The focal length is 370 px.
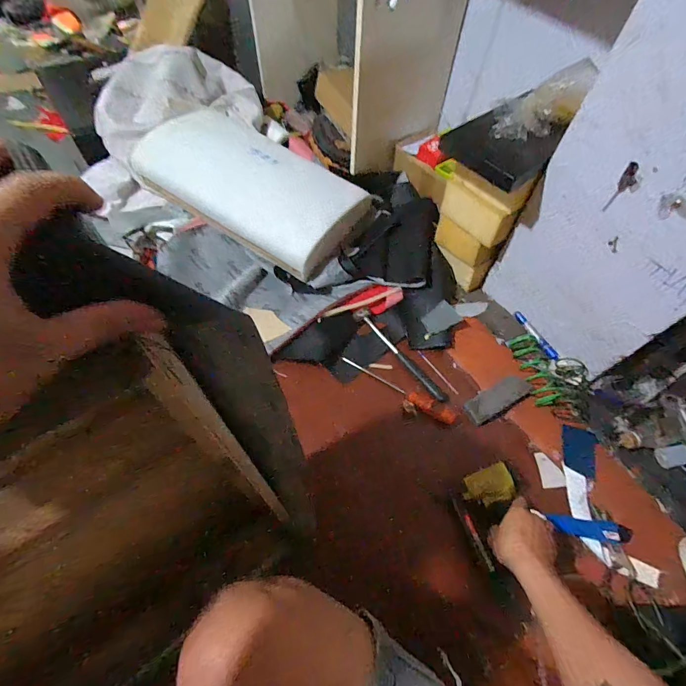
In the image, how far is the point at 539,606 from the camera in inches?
17.12

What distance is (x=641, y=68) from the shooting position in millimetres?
471

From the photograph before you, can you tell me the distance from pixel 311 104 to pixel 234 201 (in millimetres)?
565

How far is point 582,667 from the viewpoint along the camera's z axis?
14.56 inches

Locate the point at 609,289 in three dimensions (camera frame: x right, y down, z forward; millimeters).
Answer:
(468, -93, 654)

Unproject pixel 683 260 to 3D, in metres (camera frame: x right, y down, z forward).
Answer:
(0.499, -0.121, 0.545)

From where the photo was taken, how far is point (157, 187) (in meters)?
0.922

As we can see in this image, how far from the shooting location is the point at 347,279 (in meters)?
0.849

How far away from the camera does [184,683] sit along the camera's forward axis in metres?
0.277

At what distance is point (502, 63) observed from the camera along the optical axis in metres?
0.809

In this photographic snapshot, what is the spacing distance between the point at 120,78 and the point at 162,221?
46.2cm

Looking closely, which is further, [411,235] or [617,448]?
[411,235]

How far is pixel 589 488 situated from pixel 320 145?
3.297 ft

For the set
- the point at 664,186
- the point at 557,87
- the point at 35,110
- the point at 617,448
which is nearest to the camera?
the point at 664,186

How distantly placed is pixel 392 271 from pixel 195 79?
78.0 cm

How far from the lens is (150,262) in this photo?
2.989 feet

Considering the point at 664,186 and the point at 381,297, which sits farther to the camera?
the point at 381,297

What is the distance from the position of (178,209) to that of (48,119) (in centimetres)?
62.4

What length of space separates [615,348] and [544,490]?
297 mm

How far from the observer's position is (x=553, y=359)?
793mm

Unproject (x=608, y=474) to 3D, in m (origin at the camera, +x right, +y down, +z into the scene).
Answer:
(0.489, 0.242, 0.686)

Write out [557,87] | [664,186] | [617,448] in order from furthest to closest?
[617,448]
[557,87]
[664,186]
